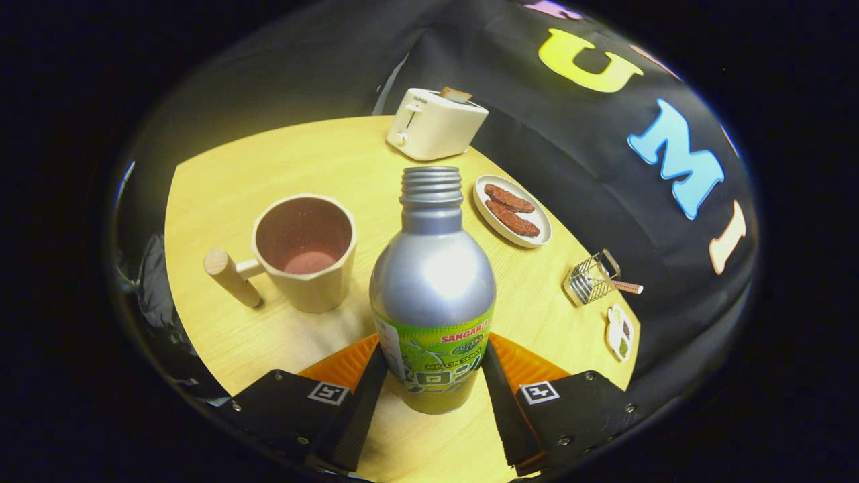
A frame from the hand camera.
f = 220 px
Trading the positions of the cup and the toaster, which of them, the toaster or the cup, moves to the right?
The cup
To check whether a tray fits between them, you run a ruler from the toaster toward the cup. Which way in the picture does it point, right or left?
Left
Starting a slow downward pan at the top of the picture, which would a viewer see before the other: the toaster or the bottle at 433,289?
The toaster
